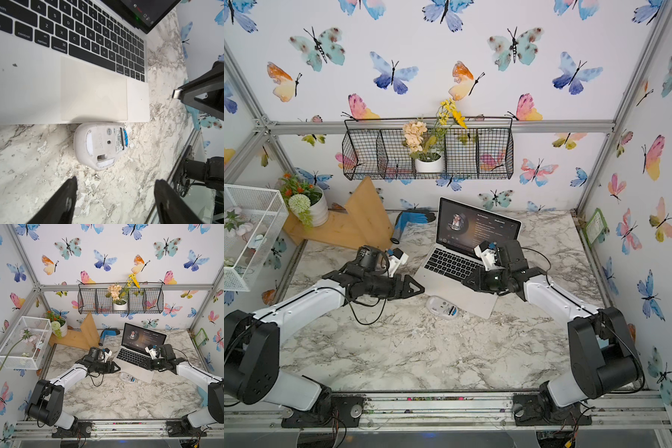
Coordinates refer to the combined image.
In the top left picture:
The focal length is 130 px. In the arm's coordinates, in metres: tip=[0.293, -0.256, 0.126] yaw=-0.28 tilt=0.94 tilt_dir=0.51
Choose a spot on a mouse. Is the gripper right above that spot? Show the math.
Mouse: at (99, 145)
Going straight down, the gripper lands at: (59, 161)
Gap right in the image ~ 0.042 m
Gap up in the image ~ 0.019 m
Image right, in the arm's axes = (cos(yaw), sin(yaw)) = (cos(-0.28), sin(-0.28)) = (0.961, -0.276)
Image up, in the arm's axes = (-sin(yaw), cos(yaw)) = (0.276, 0.961)
Move = gap right * image right + gap up * image up = 0.042 * (0.961, -0.276) + 0.019 * (0.276, 0.961) = (0.046, 0.007) m
Goal = tip + move = (0.293, -0.256) + (0.046, 0.007) = (0.339, -0.249) m
Length of the move = sqrt(0.046**2 + 0.007**2) = 0.047 m
Lined up (within 0.02 m)? 0.047 >= 0.02, so no
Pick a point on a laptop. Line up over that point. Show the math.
Laptop: at (12, 78)
Going straight down, the gripper lands at: (59, 161)
Gap right in the image ~ -0.060 m
Gap up in the image ~ 0.094 m
Image right, in the arm's axes = (cos(yaw), sin(yaw)) = (cos(-0.28), sin(-0.28)) = (0.961, -0.276)
Image up, in the arm's axes = (-sin(yaw), cos(yaw)) = (0.276, 0.961)
Move = gap right * image right + gap up * image up = -0.060 * (0.961, -0.276) + 0.094 * (0.276, 0.961) = (-0.032, 0.107) m
Goal = tip + move = (0.293, -0.256) + (-0.032, 0.107) = (0.261, -0.149) m
Length of the move = sqrt((-0.032)**2 + 0.107**2) = 0.112 m
Lined up to begin with (within 0.02 m)? 0.112 >= 0.02, so no
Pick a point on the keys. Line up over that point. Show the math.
Keys: at (70, 29)
Going straight down, the gripper lands at: (59, 161)
Gap right in the image ~ 0.000 m
Gap up in the image ~ 0.182 m
Image right, in the arm's axes = (cos(yaw), sin(yaw)) = (cos(-0.28), sin(-0.28)) = (0.961, -0.276)
Image up, in the arm's axes = (-sin(yaw), cos(yaw)) = (0.276, 0.961)
Move = gap right * image right + gap up * image up = 0.000 * (0.961, -0.276) + 0.182 * (0.276, 0.961) = (0.050, 0.175) m
Goal = tip + move = (0.293, -0.256) + (0.050, 0.175) = (0.343, -0.081) m
Length of the move = sqrt(0.050**2 + 0.175**2) = 0.182 m
Lined up to begin with (within 0.02 m)? 0.182 >= 0.02, so no
